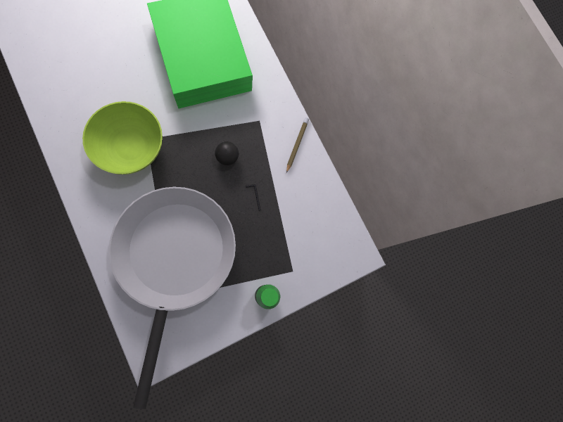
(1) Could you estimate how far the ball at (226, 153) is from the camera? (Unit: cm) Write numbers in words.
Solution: seventy-nine centimetres
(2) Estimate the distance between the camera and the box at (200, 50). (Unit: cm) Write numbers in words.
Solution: eighty-one centimetres
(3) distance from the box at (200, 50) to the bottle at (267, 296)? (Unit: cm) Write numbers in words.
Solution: fifty-three centimetres
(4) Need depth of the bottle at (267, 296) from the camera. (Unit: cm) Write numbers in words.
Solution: sixty-seven centimetres
